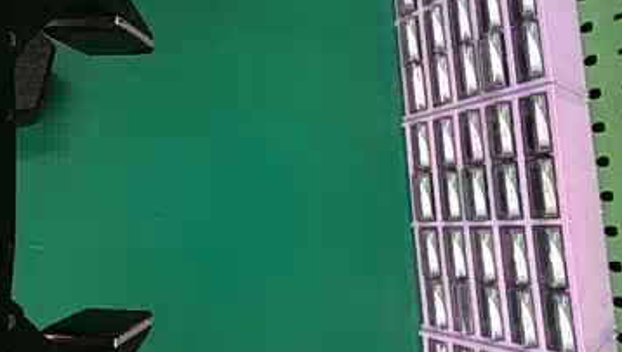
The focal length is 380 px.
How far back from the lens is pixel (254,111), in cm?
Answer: 43.5
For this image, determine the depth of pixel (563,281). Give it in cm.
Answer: 41.8
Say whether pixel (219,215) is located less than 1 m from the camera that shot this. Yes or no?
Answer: yes
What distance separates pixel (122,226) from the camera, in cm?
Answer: 33.7
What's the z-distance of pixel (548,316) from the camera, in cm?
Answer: 43.5
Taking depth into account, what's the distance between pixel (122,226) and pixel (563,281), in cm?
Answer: 47.4
